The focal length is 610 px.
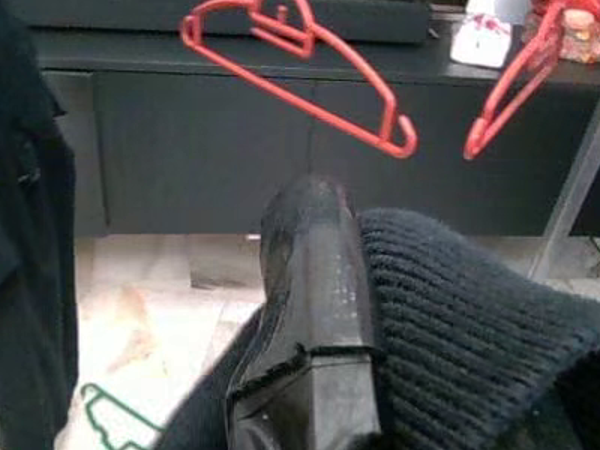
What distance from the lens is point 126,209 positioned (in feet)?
3.822

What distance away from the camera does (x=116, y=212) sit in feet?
3.818

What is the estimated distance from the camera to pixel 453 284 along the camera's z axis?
71 millimetres

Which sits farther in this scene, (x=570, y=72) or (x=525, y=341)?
(x=570, y=72)

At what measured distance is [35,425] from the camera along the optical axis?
73.6cm

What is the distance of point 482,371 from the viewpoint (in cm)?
6.1

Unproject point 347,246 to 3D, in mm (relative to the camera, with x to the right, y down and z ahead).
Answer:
(6, 3, 76)

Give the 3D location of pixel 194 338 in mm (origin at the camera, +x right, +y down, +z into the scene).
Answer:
(-222, 239, 1268)

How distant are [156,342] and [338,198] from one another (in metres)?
1.220

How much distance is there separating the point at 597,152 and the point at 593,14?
67.7 cm

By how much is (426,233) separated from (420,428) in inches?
1.10

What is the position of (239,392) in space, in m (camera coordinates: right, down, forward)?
(-0.007, 0.019, 0.069)

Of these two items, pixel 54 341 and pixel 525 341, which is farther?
pixel 54 341

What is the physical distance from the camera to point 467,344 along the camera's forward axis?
0.207ft

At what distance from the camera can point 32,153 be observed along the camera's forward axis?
68.5 centimetres

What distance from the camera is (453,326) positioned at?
0.065m

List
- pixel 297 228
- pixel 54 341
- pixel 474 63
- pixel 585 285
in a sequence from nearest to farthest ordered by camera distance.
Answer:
pixel 297 228, pixel 54 341, pixel 474 63, pixel 585 285

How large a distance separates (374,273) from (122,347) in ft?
4.024

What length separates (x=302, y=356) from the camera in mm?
64

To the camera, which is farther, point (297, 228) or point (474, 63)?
point (474, 63)

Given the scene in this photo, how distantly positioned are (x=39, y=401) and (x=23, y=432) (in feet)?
0.154

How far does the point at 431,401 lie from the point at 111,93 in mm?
1060

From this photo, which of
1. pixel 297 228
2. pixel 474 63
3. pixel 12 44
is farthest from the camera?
pixel 474 63
